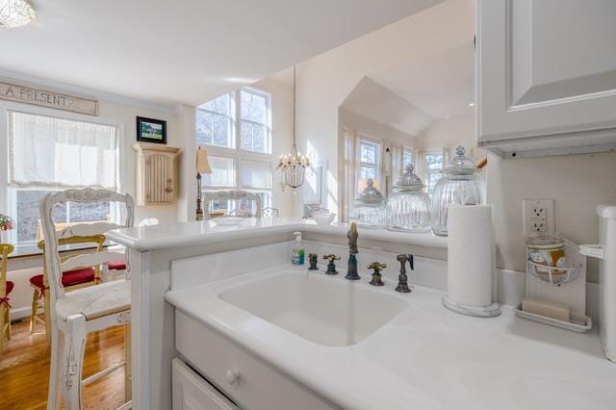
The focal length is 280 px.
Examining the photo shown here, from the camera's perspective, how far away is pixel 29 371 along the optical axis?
1916 mm

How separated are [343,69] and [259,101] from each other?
5.64 feet

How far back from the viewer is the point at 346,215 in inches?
209

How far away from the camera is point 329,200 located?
17.4 feet

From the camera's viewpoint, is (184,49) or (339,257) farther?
(184,49)

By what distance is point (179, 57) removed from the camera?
8.59 feet

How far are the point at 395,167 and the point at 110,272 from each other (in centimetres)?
576

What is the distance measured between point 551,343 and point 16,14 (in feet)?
10.5

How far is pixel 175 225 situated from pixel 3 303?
2010 millimetres

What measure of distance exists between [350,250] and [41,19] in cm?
274

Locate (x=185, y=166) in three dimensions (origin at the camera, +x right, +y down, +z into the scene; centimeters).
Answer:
(-171, -54, 392)

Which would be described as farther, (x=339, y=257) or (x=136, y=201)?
(x=136, y=201)

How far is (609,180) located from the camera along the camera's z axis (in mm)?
701

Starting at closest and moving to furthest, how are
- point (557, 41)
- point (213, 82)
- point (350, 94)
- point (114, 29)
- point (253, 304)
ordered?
point (557, 41) → point (253, 304) → point (114, 29) → point (213, 82) → point (350, 94)

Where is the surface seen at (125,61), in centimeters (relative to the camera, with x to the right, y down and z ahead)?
(-173, -136, 267)

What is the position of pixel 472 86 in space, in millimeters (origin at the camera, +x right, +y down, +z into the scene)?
(2847, -2062, 4887)

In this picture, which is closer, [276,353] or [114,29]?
[276,353]

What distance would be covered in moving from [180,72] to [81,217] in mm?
2096

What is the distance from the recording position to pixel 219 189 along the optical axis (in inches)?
193

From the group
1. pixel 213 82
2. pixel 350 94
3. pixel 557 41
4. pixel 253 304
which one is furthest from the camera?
pixel 350 94

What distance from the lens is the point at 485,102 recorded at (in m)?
0.61

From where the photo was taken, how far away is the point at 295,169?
5156mm

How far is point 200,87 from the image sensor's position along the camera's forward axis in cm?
334
